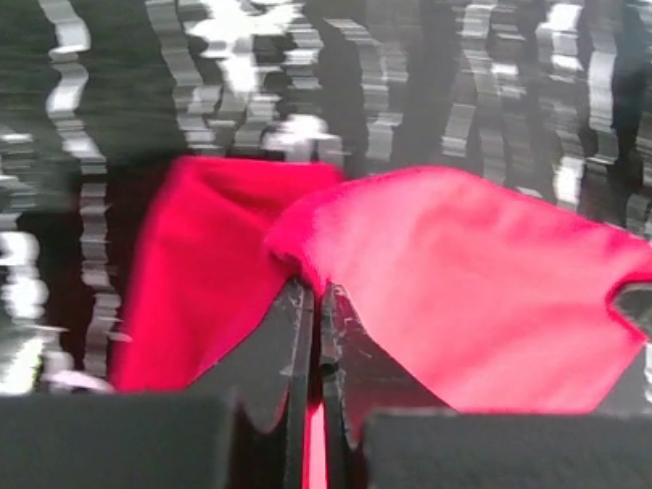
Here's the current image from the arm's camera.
The spot at (462, 356) has a depth from the camera of 24.0 cm.
From the viewpoint of this photo, the spot at (90, 205) is 21.5 cm away.
The spot at (288, 23) appears at a camera distance of 25.4 cm.
The extra depth of the spot at (638, 192) over the spot at (24, 60) is 22.6 cm.
Judging by eye, the spot at (400, 55) is 29.0 cm from the camera.
Measured from the camera, the spot at (495, 69) is 33.0 cm away.
